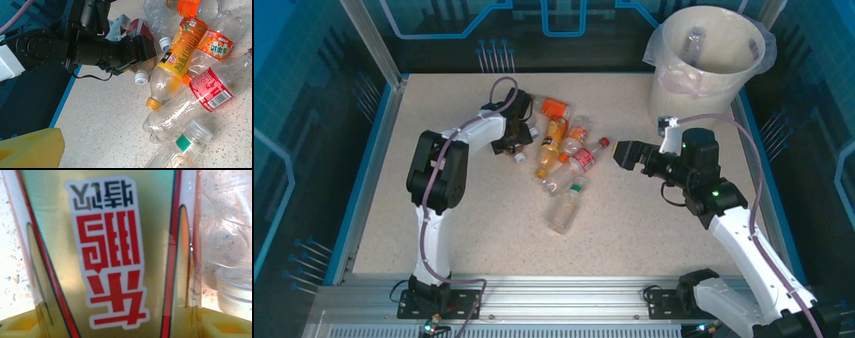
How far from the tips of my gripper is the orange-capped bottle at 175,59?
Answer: I'd put it at 28.5 cm.
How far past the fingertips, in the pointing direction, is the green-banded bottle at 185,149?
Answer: The green-banded bottle at 185,149 is 13.3 cm ahead.
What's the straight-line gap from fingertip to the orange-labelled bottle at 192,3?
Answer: About 35.8 cm.
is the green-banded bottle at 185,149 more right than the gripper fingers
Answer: Yes
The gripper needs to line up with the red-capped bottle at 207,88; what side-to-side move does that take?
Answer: Should be 7.9 cm right.
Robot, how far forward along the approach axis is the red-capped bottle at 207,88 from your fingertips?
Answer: Around 18.0 cm forward.
